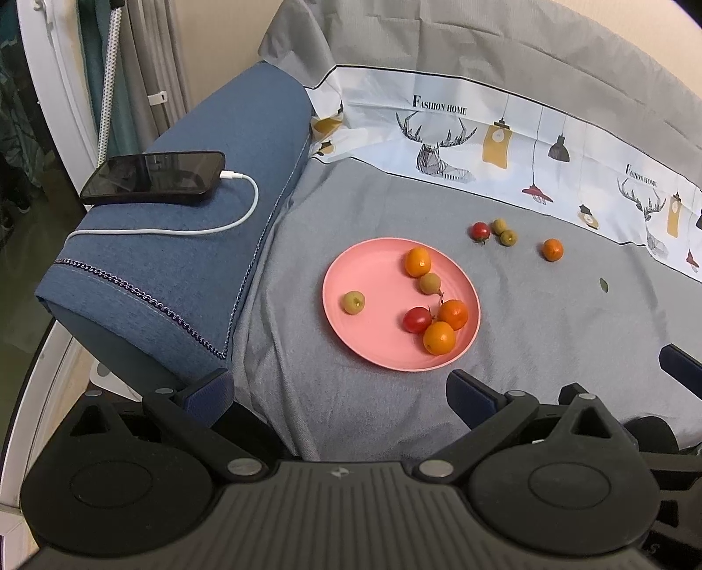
The red tomato seen at (417, 319) — depth? Answer in centimeters.
About 36.6 cm.
The blue padded armrest seen at (176, 263) — depth? Answer in centimeters.
About 25.4 cm.
The pink plate seen at (377, 276) — depth? Answer in centimeters.
About 42.6 cm.
The lone orange seen at (553, 249) — depth? Answer in centimeters.
About 45.9 cm.
The small green leaf seen at (604, 285) — depth? Answer in centimeters.
About 44.8 cm.
The black phone seen at (154, 178) — depth? Answer in centimeters.
About 27.6 cm.
